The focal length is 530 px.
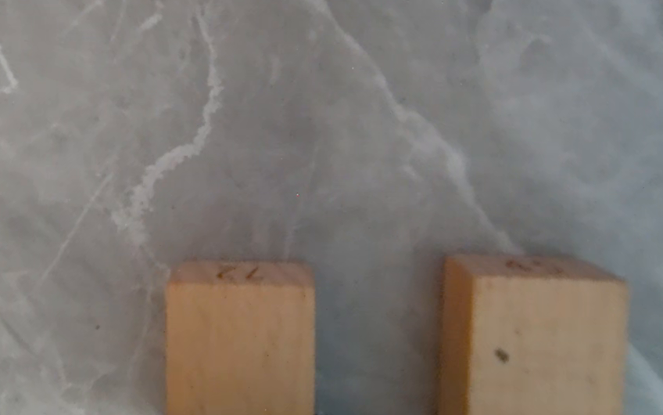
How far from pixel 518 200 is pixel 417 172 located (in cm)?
1.9

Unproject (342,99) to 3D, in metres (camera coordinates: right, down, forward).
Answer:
(0.001, -0.019, 0.098)

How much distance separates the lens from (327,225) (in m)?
0.102

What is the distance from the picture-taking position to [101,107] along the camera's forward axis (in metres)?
0.093

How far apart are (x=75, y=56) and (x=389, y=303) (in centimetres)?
7.4

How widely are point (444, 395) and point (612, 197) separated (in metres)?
0.046

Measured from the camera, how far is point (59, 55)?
0.091 metres

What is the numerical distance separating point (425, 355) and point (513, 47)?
0.184 feet

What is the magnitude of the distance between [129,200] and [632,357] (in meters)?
0.098

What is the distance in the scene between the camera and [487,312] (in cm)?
9.3

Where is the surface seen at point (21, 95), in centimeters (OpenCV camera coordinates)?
(-5.9, -2.0, 9.1)

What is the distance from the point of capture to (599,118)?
4.13 inches

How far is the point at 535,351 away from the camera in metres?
0.095

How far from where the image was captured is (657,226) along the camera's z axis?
4.30 inches

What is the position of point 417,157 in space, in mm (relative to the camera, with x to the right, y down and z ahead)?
(15, -9, 102)

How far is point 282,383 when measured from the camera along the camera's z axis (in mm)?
90

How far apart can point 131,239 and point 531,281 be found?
0.229 ft

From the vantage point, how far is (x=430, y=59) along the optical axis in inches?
3.91
